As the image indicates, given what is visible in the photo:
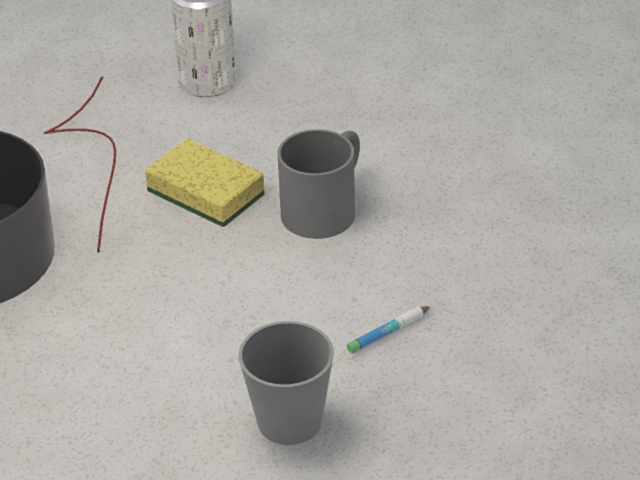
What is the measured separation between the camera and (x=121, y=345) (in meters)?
1.573

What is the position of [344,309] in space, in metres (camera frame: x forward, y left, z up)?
(1.603, -0.023, -0.066)

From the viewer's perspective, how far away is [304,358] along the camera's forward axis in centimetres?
148.3

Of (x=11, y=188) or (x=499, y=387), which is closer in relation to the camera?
(x=499, y=387)

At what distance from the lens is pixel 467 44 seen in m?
1.947

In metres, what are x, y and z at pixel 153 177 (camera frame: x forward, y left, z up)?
(1.730, 0.171, 0.064)

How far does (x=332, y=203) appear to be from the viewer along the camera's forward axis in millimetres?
1660

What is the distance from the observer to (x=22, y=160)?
1.682m

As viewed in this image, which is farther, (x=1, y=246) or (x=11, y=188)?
(x=11, y=188)

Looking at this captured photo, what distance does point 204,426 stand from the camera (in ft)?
4.888

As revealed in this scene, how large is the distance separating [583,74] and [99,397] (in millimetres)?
701

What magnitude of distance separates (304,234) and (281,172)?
0.229 ft

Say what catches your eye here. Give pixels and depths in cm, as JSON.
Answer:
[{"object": "cup", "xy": [287, 364], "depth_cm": 149.0}]

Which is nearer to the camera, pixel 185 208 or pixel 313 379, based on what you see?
pixel 313 379

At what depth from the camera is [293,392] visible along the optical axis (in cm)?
141.4

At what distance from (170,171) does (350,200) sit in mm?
192

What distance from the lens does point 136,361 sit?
61.25 inches

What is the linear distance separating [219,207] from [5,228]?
0.224 meters
